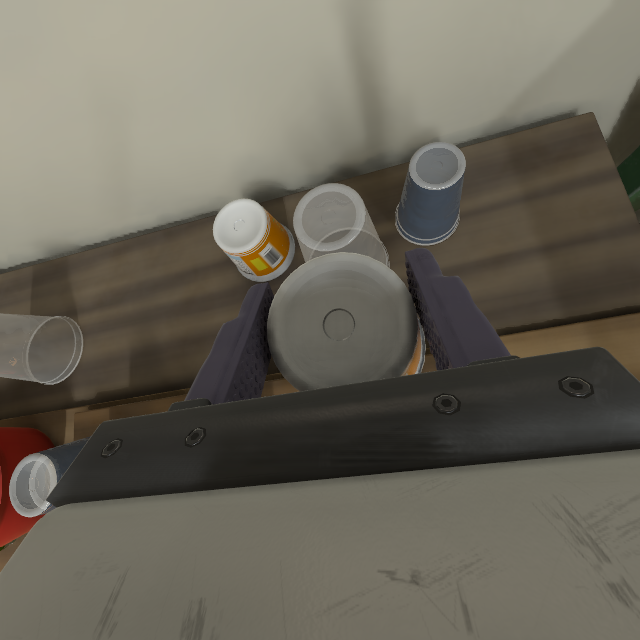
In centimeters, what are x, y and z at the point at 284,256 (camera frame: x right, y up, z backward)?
(-4.0, 7.2, -36.3)

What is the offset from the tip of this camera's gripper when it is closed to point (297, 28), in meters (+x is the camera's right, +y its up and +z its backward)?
(-0.026, 0.205, -0.091)

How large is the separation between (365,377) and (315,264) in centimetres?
4.9

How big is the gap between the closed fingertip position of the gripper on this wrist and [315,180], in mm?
314

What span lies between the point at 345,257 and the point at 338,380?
48mm

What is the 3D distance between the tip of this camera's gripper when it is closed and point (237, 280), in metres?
0.26

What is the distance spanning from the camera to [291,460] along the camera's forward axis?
5.6 centimetres

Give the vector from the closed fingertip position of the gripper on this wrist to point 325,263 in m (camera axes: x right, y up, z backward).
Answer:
(-0.007, 0.006, 0.024)

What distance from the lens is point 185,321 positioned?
1.291ft

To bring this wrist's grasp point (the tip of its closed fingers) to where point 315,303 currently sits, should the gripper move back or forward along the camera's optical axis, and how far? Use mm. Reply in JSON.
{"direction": "back", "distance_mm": 24}

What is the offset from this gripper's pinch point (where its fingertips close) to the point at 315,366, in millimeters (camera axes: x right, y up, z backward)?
(-11, -34, 30)

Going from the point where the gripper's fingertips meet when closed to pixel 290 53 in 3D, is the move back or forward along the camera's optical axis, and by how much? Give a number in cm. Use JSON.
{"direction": "forward", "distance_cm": 10.8}

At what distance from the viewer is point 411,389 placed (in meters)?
0.06

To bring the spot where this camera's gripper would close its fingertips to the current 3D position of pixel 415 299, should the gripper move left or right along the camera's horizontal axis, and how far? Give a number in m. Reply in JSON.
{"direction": "right", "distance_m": 0.030}

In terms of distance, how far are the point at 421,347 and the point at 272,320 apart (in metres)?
0.09

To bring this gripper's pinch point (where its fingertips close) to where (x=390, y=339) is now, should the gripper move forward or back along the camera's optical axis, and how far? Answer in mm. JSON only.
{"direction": "back", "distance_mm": 33}

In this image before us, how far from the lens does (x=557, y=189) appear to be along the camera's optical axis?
0.33 meters

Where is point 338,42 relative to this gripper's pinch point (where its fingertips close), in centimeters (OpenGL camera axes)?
(0.6, 20.7, -10.5)

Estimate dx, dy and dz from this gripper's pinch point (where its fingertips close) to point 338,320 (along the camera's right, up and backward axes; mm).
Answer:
(-2, -17, 27)

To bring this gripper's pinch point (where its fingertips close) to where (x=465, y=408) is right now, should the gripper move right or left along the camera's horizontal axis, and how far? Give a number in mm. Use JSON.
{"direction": "right", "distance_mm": 16}
